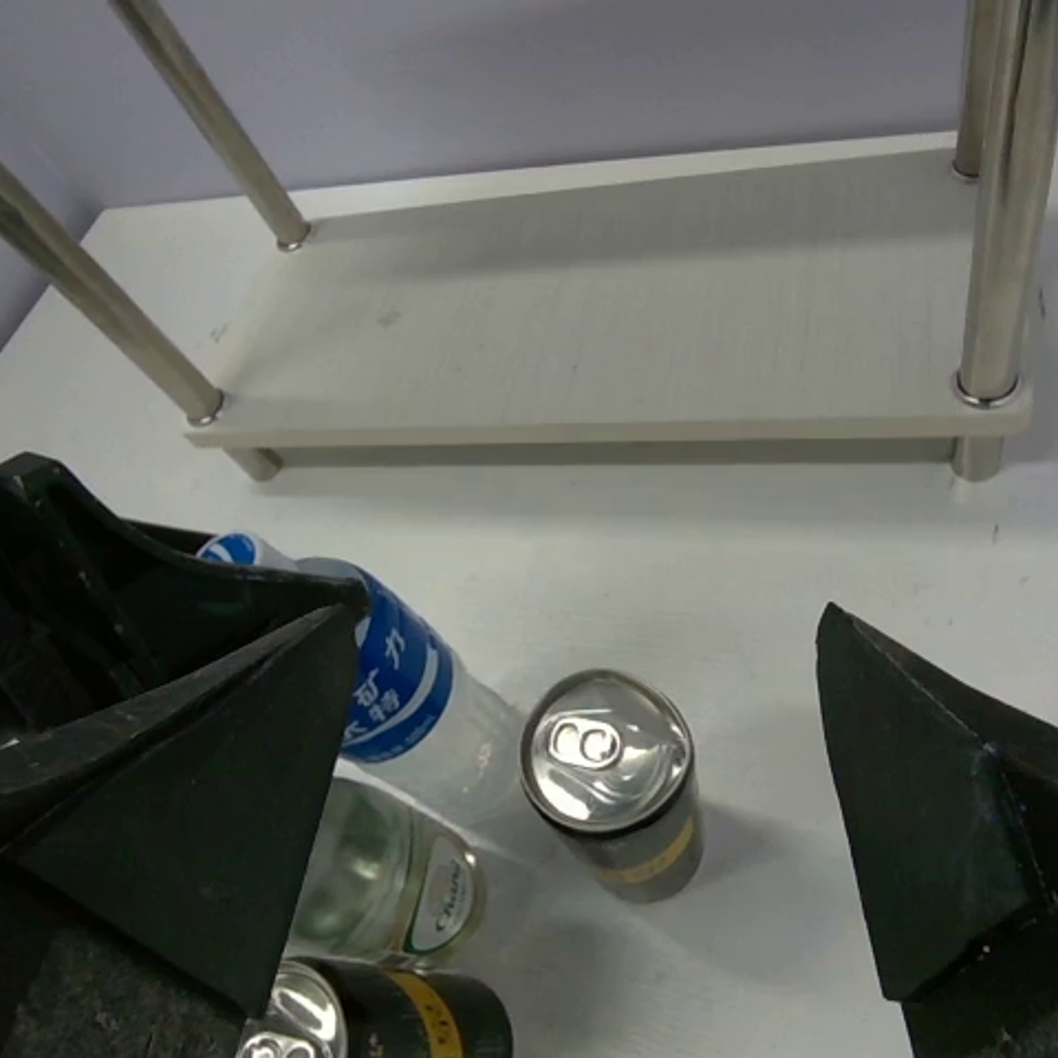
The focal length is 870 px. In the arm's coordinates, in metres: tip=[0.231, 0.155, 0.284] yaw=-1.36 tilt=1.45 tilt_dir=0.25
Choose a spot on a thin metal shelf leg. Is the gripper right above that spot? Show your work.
Thin metal shelf leg: at (1043, 98)
Where the gripper would land: (790, 903)
Gap right in the picture ≈ 0.131 m
Gap up in the picture ≈ 0.206 m
Picture right, in the arm's axes = (cos(yaw), sin(yaw)) = (cos(-1.36), sin(-1.36)) = (0.209, -0.978)
Picture up, in the arm's axes = (-sin(yaw), cos(yaw)) = (0.978, 0.209)
Move = gap right · picture right + gap up · picture up = 0.131 · (0.209, -0.978) + 0.206 · (0.978, 0.209) = (0.229, -0.085) m
New position = tip + move = (0.231, 0.155) + (0.229, -0.085) = (0.460, 0.070) m
Length of the move = √(0.229² + (-0.085)²) = 0.244 m
Lined up (within 0.02 m)? 0.244 ≥ 0.02, so no
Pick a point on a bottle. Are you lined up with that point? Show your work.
Bottle: at (397, 887)
Where the gripper would land: (790, 903)
Gap right in the picture ≈ -0.135 m
Gap up in the picture ≈ -0.005 m
Picture right, in the arm's axes = (cos(yaw), sin(yaw)) = (cos(-1.36), sin(-1.36)) = (0.209, -0.978)
Picture up, in the arm's axes = (-sin(yaw), cos(yaw)) = (0.978, 0.209)
Move = gap right · picture right + gap up · picture up = -0.135 · (0.209, -0.978) + (-0.005) · (0.978, 0.209) = (-0.033, 0.131) m
New position = tip + move = (0.231, 0.155) + (-0.033, 0.131) = (0.198, 0.286) m
Length of the move = √((-0.033)² + 0.131²) = 0.135 m
Lined up (within 0.02 m)? 0.135 ≥ 0.02, so no
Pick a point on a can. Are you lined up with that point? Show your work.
Can: at (607, 743)
Where the gripper would land: (790, 903)
Gap right in the picture ≈ -0.037 m
Gap up in the picture ≈ 0.026 m
Picture right, in the arm's axes = (cos(yaw), sin(yaw)) = (cos(-1.36), sin(-1.36)) = (0.209, -0.978)
Picture up, in the arm's axes = (-sin(yaw), cos(yaw)) = (0.978, 0.209)
Move = gap right · picture right + gap up · picture up = -0.037 · (0.209, -0.978) + 0.026 · (0.978, 0.209) = (0.018, 0.042) m
New position = tip + move = (0.231, 0.155) + (0.018, 0.042) = (0.249, 0.197) m
Length of the move = √(0.018² + 0.042²) = 0.046 m
Lined up (within 0.02 m)? 0.046 ≥ 0.02, so no
